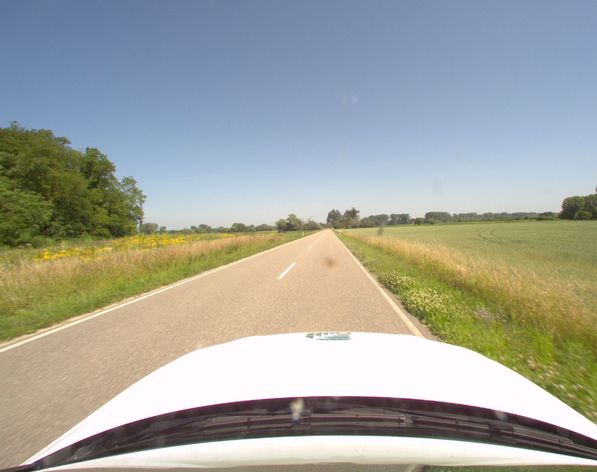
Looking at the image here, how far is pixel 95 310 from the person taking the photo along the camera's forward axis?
19.9 ft

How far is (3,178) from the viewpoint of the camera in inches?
1800

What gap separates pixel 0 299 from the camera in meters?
7.60

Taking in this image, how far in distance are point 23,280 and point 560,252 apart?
26156mm

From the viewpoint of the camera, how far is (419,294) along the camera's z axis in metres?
5.30

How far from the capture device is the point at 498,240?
84.4ft

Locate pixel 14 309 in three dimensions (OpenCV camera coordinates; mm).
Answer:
(-6747, 1731, 7508)

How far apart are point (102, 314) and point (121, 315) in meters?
0.55

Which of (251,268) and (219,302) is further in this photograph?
(251,268)

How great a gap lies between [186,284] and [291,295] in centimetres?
363

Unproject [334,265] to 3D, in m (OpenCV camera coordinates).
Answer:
(1.51, 1.19, 11.28)

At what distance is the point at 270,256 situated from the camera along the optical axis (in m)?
16.5

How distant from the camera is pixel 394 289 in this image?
647cm

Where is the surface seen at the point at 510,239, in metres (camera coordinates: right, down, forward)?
(21.59, 0.35, 26.26)

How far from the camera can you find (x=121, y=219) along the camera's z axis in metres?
65.6

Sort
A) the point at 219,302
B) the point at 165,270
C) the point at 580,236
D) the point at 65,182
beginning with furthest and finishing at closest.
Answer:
the point at 65,182 > the point at 580,236 > the point at 165,270 > the point at 219,302

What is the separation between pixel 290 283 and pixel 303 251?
10547mm

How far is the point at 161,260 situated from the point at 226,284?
19.5 feet

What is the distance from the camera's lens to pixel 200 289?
25.3 feet

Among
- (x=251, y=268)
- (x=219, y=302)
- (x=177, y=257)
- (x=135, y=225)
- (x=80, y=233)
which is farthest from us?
(x=135, y=225)

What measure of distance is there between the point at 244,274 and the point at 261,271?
0.78 metres

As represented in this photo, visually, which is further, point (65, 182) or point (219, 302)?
point (65, 182)

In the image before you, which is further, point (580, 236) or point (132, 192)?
point (132, 192)
